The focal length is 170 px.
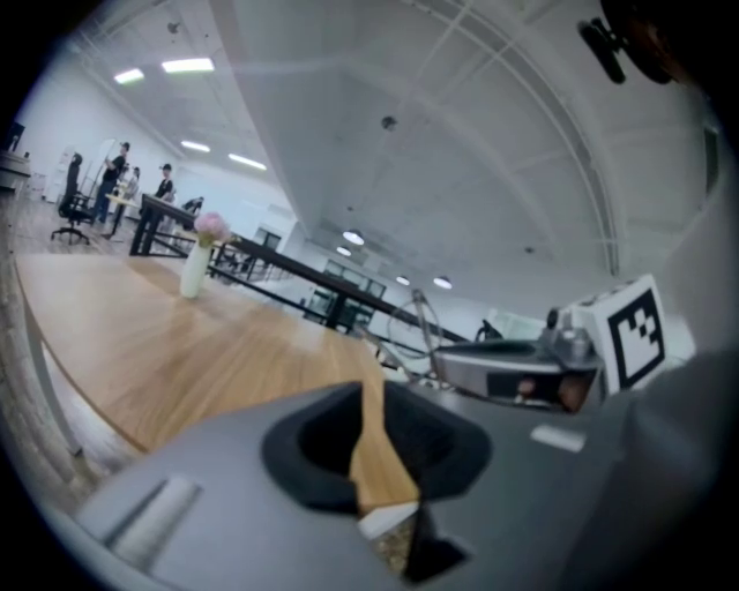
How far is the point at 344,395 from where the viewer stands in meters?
0.088

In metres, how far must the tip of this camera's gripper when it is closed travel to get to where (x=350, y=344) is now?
0.724

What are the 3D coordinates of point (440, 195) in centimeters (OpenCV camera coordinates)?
(137.1, -197.2, 303.6)

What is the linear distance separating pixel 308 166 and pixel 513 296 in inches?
249.16

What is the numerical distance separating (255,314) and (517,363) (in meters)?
0.750

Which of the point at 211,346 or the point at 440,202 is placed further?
the point at 440,202

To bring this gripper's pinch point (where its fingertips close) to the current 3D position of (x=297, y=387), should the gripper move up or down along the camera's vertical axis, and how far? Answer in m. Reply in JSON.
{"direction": "down", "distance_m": 0.152}

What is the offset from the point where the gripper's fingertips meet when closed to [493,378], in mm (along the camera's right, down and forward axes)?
(79, 6, -8)

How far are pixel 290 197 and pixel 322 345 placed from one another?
3.462 m

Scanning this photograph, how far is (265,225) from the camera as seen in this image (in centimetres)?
413.8

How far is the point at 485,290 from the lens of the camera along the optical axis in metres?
5.245

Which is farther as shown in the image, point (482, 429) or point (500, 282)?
point (500, 282)

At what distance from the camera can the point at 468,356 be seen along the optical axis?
124mm

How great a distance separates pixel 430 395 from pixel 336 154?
153.43 inches

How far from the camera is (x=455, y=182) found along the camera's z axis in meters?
2.599

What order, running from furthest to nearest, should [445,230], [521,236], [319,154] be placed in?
1. [445,230]
2. [521,236]
3. [319,154]

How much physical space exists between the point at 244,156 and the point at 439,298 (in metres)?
7.769

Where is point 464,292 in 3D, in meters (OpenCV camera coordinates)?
(3.367, -0.088, 5.821)

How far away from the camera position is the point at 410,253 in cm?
564.5

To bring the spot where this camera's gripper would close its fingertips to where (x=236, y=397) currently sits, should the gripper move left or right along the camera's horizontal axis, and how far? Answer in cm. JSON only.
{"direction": "left", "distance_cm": 24.0}

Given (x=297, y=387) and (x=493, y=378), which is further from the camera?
(x=297, y=387)

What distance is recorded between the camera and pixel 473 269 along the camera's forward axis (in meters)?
4.939

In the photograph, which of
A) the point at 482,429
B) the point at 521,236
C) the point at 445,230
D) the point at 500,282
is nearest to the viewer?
the point at 482,429

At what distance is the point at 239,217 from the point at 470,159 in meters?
5.226

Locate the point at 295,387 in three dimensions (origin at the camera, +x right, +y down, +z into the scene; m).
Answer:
(-0.168, 0.204, 0.340)

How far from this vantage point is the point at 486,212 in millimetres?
2898

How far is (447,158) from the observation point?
2.203 meters
